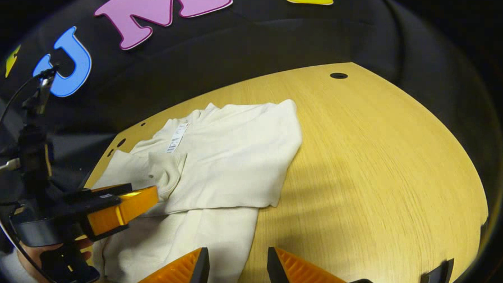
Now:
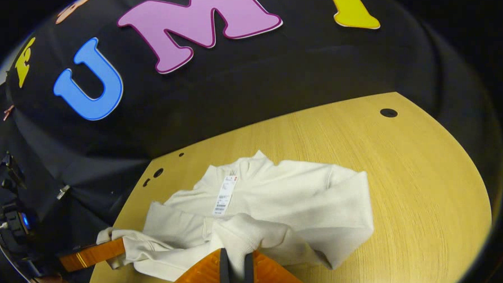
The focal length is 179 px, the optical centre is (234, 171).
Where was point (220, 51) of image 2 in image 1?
[176, 28]
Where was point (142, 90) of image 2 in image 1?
[107, 65]
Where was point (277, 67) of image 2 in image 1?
[226, 38]
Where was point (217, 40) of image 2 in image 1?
[173, 19]
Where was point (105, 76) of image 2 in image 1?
[77, 57]
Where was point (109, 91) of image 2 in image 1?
[79, 69]
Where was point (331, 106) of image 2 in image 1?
[280, 72]
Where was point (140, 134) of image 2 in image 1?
[105, 107]
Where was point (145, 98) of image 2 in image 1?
[111, 72]
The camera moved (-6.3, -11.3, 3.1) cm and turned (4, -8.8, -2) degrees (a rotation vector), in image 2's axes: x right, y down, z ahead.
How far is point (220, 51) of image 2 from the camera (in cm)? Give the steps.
Same point in image 1: (176, 28)
Lens distortion: too large to triangulate
Depth by eye: about 38.2 cm
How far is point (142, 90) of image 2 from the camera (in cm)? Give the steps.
Same point in image 1: (107, 65)
Lens distortion: too large to triangulate
Depth by eye: about 46.5 cm
